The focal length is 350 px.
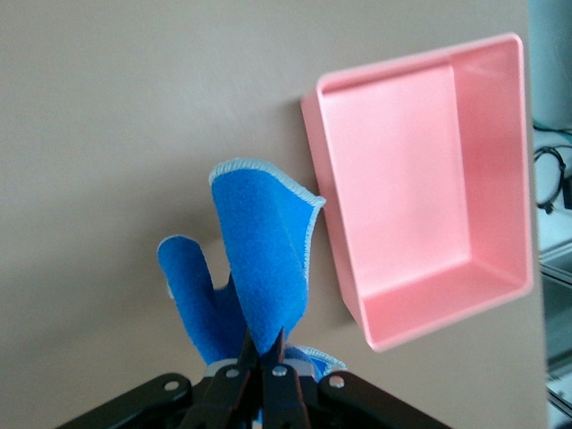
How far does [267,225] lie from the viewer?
0.155 meters

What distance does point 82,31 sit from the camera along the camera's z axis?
1.186 ft

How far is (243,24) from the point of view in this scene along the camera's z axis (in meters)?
0.395

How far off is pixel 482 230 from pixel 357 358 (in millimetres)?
270

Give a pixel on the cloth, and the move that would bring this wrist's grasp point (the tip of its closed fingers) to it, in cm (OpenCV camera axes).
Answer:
(259, 250), offset (-0.1, -4.5, -1.4)

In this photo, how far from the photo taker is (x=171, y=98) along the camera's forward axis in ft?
1.297

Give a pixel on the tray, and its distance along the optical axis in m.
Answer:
(402, 171), 0.479 m

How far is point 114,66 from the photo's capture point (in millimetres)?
375

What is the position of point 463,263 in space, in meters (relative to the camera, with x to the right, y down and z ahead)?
(0.274, 0.074, 0.537)

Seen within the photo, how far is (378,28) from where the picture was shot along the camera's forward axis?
430mm

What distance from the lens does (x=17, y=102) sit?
0.362 m

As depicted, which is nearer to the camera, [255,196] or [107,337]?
[255,196]

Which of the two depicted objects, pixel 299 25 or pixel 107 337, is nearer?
pixel 299 25

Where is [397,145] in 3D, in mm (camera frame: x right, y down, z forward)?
(148, -96, 469)

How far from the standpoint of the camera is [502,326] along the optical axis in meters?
0.594

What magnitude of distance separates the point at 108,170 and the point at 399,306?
1.352 feet

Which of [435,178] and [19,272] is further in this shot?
[435,178]

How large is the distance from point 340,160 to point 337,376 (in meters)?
0.372

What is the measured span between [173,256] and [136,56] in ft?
0.938
